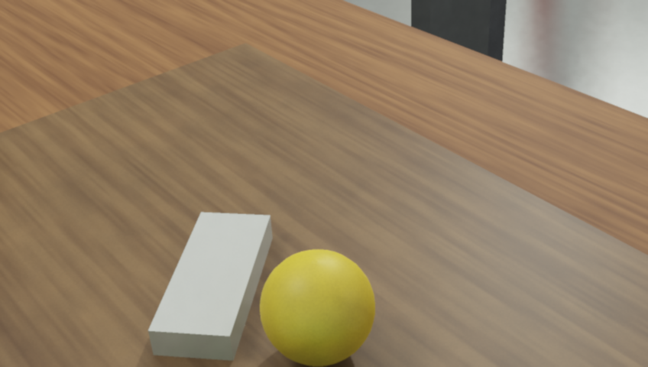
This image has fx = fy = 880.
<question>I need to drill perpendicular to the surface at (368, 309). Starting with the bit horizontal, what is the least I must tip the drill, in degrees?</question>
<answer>14</answer>
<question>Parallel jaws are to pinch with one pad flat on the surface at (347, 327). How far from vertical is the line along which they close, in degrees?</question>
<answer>76</answer>
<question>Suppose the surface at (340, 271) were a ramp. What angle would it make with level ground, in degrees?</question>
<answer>25</answer>
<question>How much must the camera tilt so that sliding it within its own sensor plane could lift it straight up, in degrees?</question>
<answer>34</answer>
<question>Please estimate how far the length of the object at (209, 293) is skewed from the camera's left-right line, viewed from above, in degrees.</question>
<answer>82</answer>
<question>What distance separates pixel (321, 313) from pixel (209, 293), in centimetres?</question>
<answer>6</answer>
